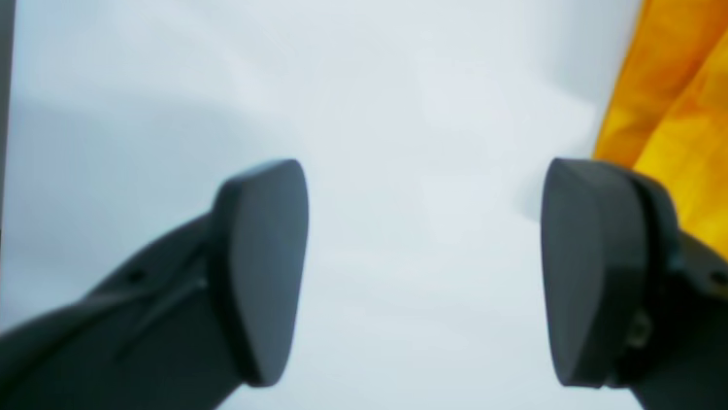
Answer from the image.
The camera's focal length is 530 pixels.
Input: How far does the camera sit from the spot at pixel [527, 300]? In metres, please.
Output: That's 0.178 metres.
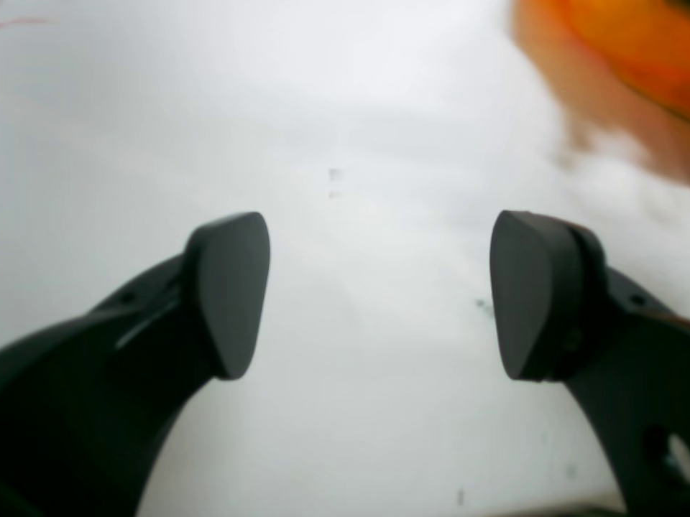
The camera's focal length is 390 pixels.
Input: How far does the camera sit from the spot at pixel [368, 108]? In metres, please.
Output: That's 0.270 metres.
